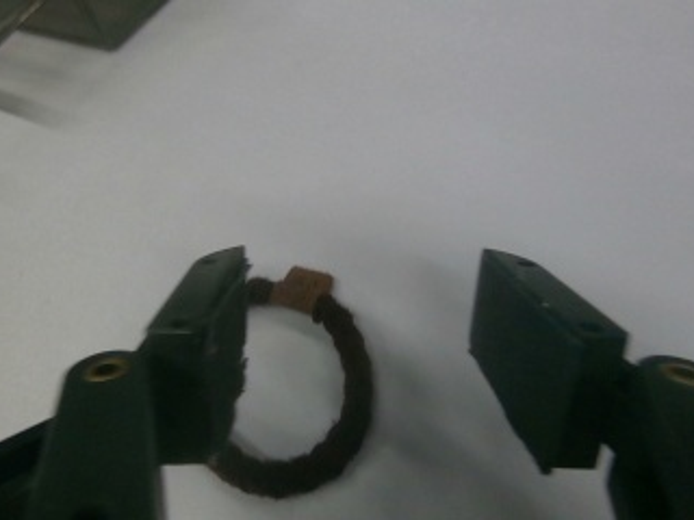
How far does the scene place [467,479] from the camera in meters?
0.117

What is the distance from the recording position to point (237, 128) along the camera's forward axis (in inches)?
7.53

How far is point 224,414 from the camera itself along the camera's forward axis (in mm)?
79

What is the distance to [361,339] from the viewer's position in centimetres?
13.7

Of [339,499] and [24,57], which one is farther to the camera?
[24,57]

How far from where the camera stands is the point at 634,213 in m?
0.153

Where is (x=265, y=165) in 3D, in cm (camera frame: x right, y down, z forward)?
(-3.1, -3.6, 17.9)

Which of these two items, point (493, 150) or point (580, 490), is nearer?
point (580, 490)

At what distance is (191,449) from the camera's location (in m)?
0.075

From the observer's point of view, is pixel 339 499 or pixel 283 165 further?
pixel 283 165

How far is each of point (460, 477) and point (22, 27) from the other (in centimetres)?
31.0

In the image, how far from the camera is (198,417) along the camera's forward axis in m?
0.073

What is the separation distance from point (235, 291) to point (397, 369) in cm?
6.3

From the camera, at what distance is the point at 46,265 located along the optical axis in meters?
0.163

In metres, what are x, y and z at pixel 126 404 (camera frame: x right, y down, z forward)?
(-0.029, 0.019, 0.060)

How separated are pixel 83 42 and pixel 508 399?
10.23 inches

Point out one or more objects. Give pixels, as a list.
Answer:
- hair tie (332, 399)
- dark braided ring (304, 391)

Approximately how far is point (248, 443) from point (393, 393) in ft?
0.137
